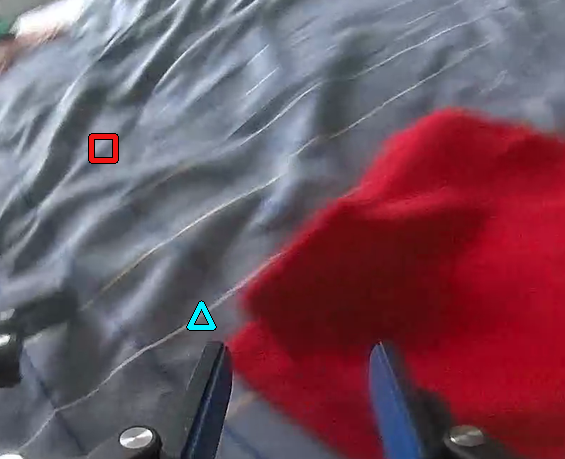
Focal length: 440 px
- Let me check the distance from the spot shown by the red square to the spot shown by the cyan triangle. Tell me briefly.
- Just about 18.7 cm.
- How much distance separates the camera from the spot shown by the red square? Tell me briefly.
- About 32.0 cm from the camera.
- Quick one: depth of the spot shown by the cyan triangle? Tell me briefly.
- The spot shown by the cyan triangle sits about 20.3 cm away.
